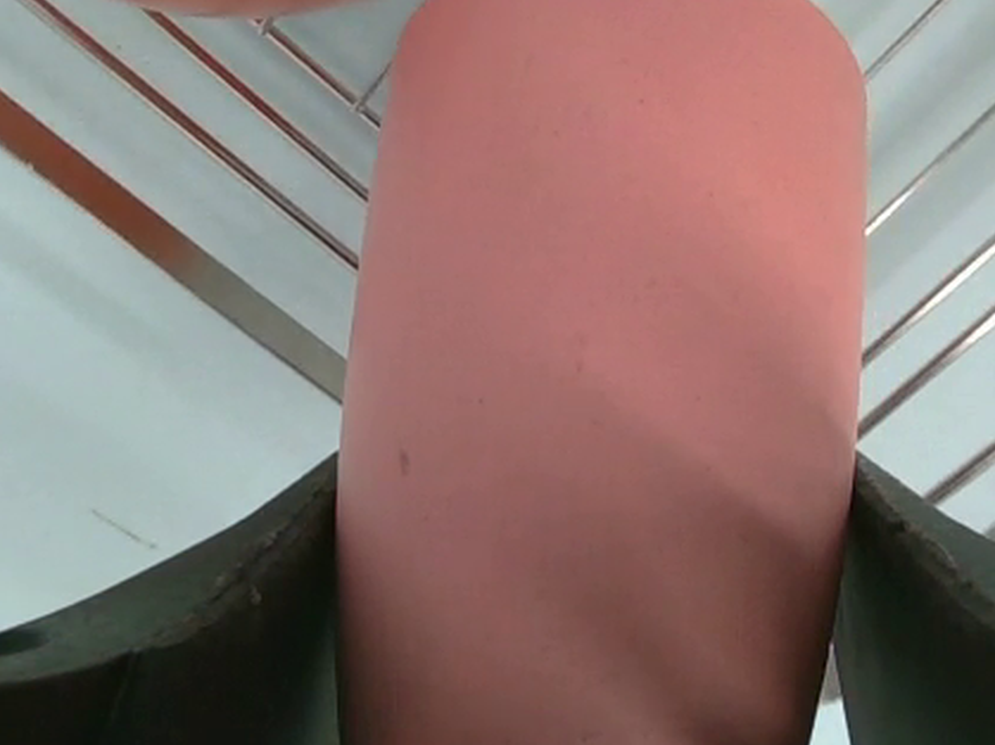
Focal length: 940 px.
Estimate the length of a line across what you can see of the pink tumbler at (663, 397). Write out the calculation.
Real size ≈ 6.1 cm
Edge pixels: (350, 366), (855, 416)
Size in pixels = √((855 - 350)² + (416 - 366)²) = 507 px
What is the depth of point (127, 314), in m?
0.281
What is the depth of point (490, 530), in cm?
9.6
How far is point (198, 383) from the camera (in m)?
0.290
